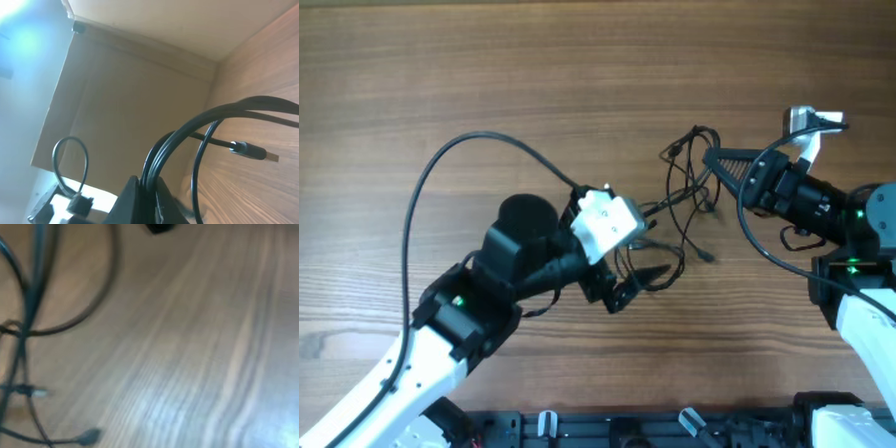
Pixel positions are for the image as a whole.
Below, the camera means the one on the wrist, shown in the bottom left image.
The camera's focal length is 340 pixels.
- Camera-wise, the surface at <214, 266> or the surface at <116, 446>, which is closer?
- the surface at <116, 446>
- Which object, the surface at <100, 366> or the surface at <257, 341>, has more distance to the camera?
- the surface at <257, 341>
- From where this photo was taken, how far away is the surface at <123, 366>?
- 41.4 cm
